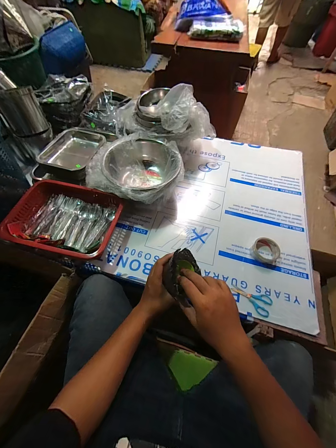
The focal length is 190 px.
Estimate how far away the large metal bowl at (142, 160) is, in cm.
71.4
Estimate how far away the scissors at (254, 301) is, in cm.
58.4
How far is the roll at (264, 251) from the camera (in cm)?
65.1
